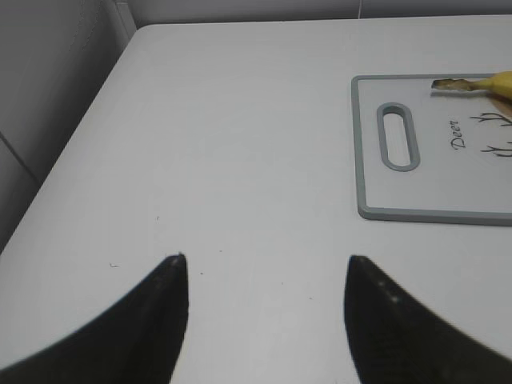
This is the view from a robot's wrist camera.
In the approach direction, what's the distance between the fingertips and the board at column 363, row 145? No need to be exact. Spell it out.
Three hundred forty millimetres

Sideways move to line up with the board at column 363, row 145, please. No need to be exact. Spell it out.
One hundred eighteen millimetres to the right

